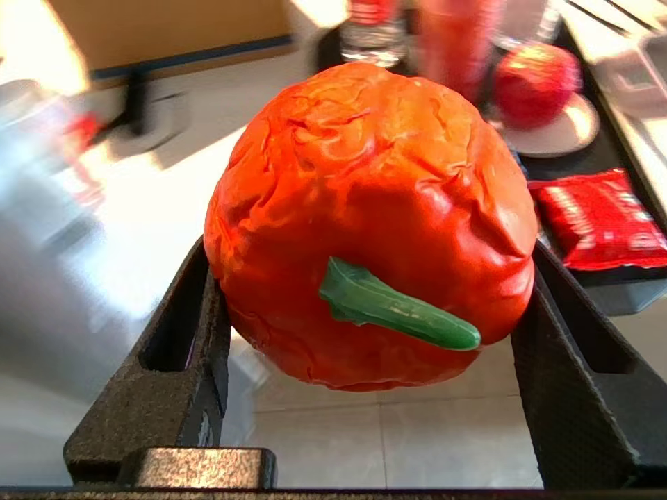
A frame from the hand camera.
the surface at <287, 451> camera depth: 425 mm
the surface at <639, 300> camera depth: 377 mm
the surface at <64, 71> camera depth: 624 mm
